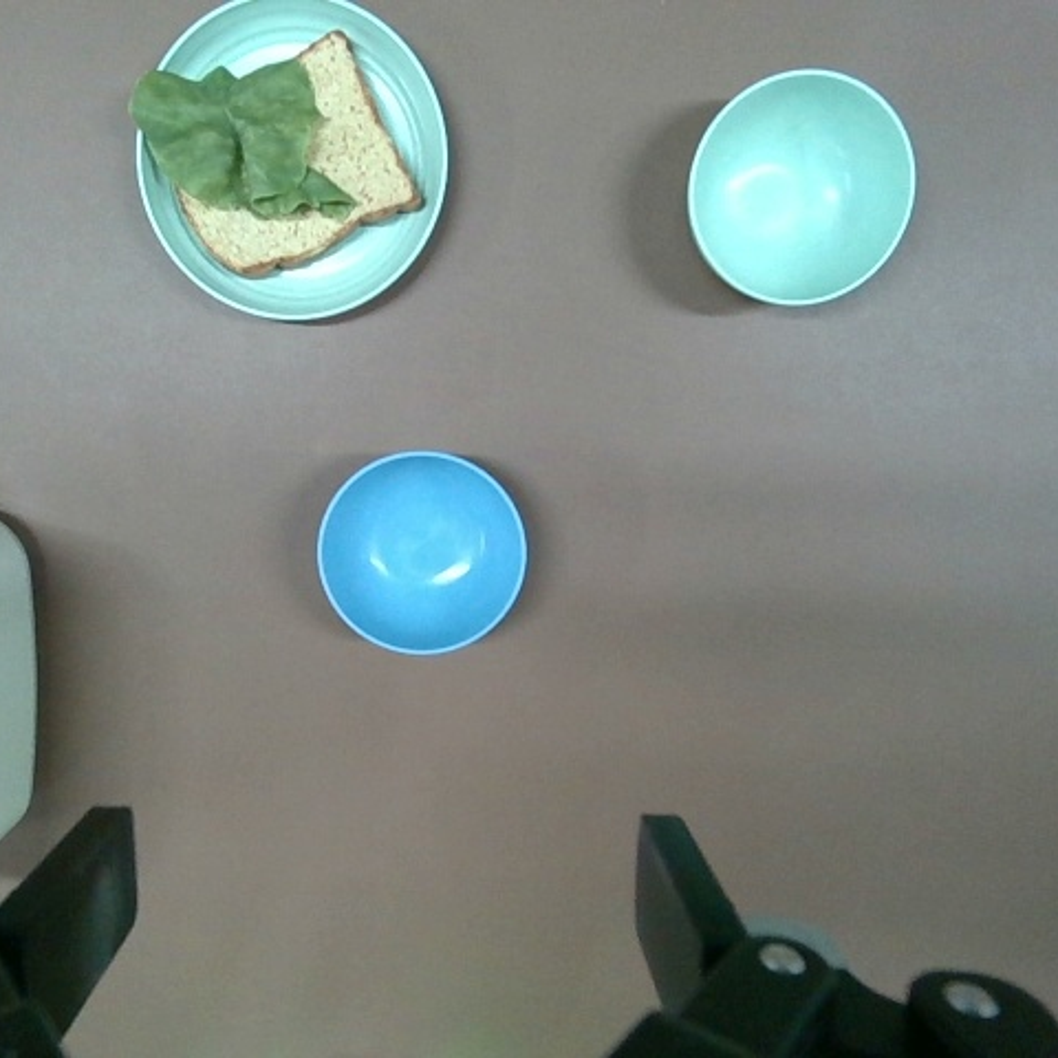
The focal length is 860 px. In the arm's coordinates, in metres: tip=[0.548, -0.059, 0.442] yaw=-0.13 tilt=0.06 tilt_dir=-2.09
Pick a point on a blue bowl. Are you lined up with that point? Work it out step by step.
Blue bowl: at (422, 541)
Where the gripper would land: (441, 537)
Error right in the image: about -0.013 m
Error up in the image: about -0.003 m
Image right, in the arm's axes = (cos(yaw), sin(yaw)) = (cos(-0.13), sin(-0.13)) = (0.992, -0.130)
Image up, in the arm's axes = (-sin(yaw), cos(yaw)) = (0.130, 0.992)
Move = error right * image right + error up * image up = -0.013 * (0.992, -0.130) + (-0.003) * (0.130, 0.992) = (-0.013, -0.001) m
New position = tip + move = (0.548, -0.059) + (-0.013, -0.001) = (0.535, -0.060) m
Length of the move = sqrt((-0.013)^2 + (-0.001)^2) = 0.013 m
Lined up (within 0.02 m)? 0.013 < 0.02, so yes
